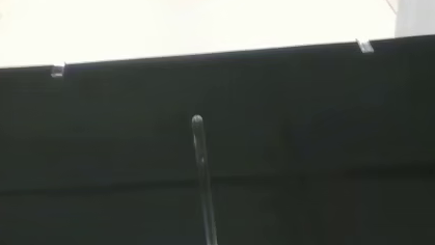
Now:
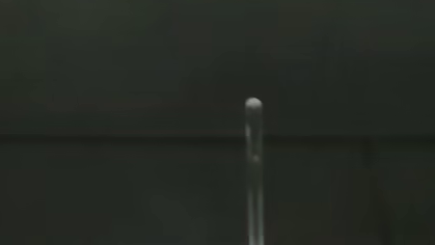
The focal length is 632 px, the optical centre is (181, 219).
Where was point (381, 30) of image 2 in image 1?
[308, 92]
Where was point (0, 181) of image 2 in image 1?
[0, 226]
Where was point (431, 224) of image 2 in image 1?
[356, 232]
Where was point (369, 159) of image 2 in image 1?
[303, 188]
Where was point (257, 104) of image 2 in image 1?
[200, 119]
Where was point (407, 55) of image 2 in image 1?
[330, 109]
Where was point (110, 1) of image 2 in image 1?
[83, 83]
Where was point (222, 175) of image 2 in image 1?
[186, 208]
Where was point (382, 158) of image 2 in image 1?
[314, 186]
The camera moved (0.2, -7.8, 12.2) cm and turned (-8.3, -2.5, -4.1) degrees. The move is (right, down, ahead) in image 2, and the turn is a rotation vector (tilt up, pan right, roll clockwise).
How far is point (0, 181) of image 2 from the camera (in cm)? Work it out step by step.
Same point in image 1: (0, 226)
Lens distortion: small
Corrected for the turn = (0, 226) rotated by (8.3, 2.5, 4.1) degrees = (31, 122)
Disparity in y = 122 - 181 = -59 px
Pixels from centre = 122 - 219 = -97 px
Depth = (focal length × move down - pixels from centre × move ahead) / disparity = (632 × (-7.8) - (-97) × 12.2) / (-59) = (-4929.6 - (-1183.4)) / (-59) = -3746.2 / (-59) = 63.5 cm
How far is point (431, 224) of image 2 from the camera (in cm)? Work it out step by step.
Same point in image 1: (356, 232)
Lens distortion: small
Corrected for the turn = (356, 232) rotated by (8.3, 2.5, 4.1) degrees = (389, 153)
Disparity in y = 153 - 224 = -71 px
Pixels from centre = 153 - 219 = -66 px
Depth = (focal length × move down - pixels from centre × move ahead) / disparity = (632 × (-7.8) - (-66) × 12.2) / (-71) = (-4929.6 - (-805.2)) / (-71) = -4124.4 / (-71) = 58.1 cm
